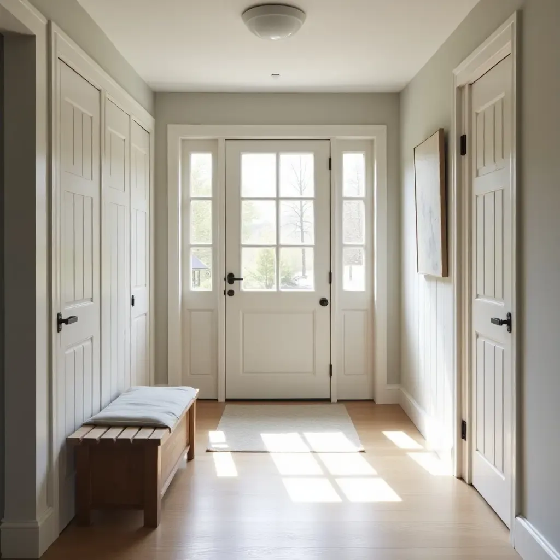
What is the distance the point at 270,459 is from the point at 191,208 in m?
2.14

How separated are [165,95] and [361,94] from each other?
153cm

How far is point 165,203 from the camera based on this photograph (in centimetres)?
438

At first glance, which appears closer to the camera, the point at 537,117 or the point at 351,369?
the point at 537,117

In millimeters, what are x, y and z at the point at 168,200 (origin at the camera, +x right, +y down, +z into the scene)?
(-876, -623, 4367)

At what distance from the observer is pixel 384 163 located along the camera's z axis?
4.38 meters

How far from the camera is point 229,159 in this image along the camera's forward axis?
4.44 m

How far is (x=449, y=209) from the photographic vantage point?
3129 mm

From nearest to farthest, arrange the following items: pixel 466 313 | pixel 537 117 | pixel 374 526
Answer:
pixel 537 117
pixel 374 526
pixel 466 313

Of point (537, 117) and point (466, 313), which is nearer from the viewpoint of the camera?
point (537, 117)

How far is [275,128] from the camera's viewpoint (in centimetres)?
436

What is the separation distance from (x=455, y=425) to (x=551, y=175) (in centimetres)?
155

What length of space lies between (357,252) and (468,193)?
167cm

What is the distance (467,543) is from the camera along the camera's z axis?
2309 mm

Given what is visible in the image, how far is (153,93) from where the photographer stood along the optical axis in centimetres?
433

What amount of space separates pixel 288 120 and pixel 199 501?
9.52ft

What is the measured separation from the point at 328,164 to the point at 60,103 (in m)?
2.43

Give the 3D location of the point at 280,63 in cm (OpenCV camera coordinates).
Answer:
(0, -143, 368)

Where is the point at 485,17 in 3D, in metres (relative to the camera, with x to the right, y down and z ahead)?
(0.96, -1.23, 2.61)

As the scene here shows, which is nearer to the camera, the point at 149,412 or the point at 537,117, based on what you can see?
the point at 537,117

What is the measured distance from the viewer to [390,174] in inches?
173

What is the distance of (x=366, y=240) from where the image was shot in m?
4.48

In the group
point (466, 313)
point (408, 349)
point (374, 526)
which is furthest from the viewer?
point (408, 349)
